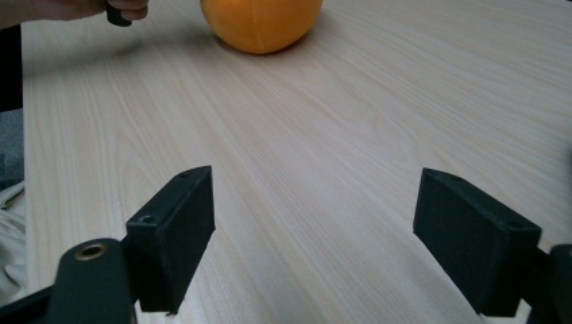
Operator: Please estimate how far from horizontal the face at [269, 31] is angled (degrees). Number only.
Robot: 78
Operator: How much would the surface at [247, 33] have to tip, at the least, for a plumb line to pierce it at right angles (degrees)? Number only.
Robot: 73
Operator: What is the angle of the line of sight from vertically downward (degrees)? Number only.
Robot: 42
